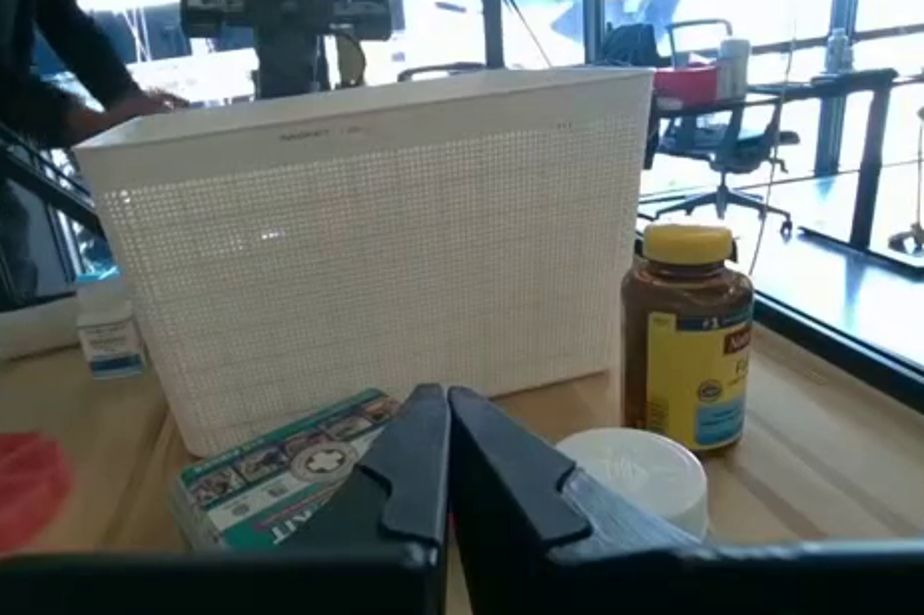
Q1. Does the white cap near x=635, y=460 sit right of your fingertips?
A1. Yes

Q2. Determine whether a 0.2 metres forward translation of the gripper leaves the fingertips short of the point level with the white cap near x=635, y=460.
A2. No

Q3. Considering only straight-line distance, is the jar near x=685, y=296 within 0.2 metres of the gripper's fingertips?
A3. No

